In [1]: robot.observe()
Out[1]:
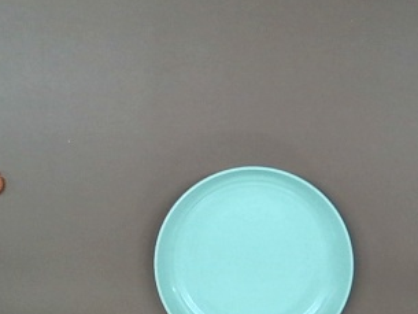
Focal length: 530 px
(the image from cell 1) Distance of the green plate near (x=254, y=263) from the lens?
536 mm.
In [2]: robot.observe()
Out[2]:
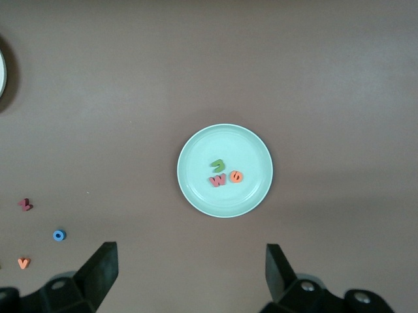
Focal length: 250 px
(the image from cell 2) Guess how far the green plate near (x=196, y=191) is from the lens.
547 mm.
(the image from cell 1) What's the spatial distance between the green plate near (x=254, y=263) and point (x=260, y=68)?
197 mm.
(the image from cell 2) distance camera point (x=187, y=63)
523 mm.
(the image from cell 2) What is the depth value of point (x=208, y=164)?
541 mm.
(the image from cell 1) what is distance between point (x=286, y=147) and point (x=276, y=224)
78 mm.
